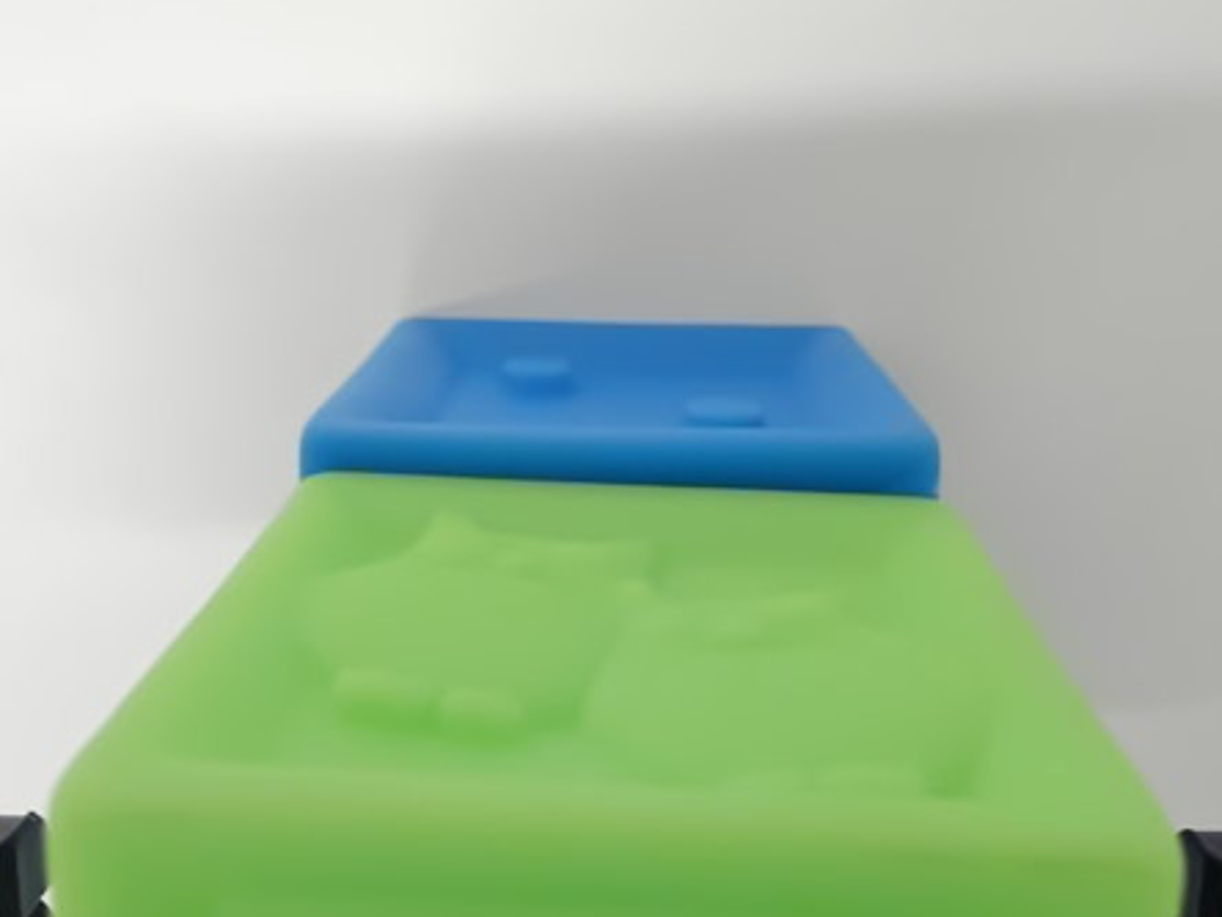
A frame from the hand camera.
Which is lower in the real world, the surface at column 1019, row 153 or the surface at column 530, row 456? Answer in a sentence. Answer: Of the surface at column 1019, row 153 and the surface at column 530, row 456, the surface at column 1019, row 153 is lower.
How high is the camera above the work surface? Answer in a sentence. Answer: The lens's height over the work surface is 162 mm.
